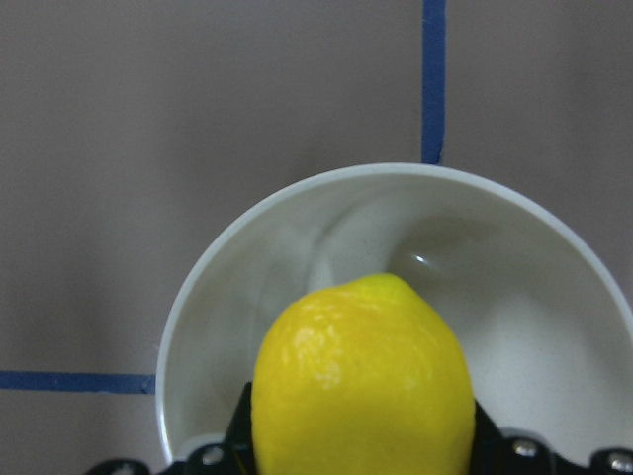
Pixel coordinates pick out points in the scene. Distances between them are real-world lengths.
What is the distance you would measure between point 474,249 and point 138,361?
0.165m

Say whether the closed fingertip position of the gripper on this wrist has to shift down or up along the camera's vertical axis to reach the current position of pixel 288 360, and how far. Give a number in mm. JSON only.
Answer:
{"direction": "up", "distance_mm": 20}

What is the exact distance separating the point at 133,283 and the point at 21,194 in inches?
2.76

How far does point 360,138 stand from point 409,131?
0.021 meters

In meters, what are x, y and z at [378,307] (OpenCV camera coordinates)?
(0.019, 0.023, 0.150)

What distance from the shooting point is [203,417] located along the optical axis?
0.160m

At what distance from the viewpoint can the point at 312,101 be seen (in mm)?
203

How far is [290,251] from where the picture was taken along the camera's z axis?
189 millimetres

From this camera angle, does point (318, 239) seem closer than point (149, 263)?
Yes

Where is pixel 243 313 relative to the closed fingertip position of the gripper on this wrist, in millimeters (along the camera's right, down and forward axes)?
(-41, -28, 22)

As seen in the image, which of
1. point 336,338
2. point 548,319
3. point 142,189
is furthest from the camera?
point 142,189

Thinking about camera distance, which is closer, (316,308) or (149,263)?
(316,308)

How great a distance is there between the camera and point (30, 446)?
23.2 cm

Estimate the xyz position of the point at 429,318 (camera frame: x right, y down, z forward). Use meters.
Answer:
(0.045, 0.033, 0.187)

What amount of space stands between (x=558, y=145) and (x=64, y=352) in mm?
247

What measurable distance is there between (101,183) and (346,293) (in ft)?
0.444

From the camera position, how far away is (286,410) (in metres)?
0.133

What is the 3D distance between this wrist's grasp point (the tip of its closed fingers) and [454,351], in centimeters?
4.0

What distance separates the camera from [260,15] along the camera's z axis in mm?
202

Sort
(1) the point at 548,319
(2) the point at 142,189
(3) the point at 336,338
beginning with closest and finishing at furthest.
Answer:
(3) the point at 336,338 < (1) the point at 548,319 < (2) the point at 142,189

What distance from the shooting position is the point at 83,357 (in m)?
0.225

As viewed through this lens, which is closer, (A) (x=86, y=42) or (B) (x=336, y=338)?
(B) (x=336, y=338)

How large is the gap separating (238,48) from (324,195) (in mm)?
80

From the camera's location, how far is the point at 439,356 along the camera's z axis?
0.470 ft

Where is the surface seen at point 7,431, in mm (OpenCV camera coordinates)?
(-159, 99, 233)

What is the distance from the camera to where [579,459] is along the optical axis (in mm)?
180

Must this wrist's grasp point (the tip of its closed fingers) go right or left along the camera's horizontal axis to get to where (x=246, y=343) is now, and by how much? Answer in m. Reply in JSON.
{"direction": "left", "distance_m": 0.041}
